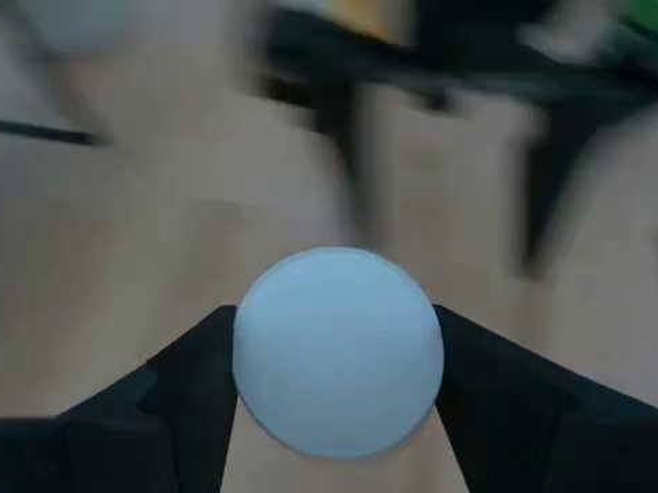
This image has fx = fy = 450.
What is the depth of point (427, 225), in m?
0.312
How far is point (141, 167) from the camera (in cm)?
34.8
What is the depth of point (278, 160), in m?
0.342
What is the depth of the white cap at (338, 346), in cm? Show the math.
True span ~ 4.3 cm
Edge pixels: (338, 247), (338, 459)
Span in pixels = 459 - 247 = 212 px
Distance from the camera = focal length * true span / span in pixels = 450 * 4.3 / 212 = 9.1 cm
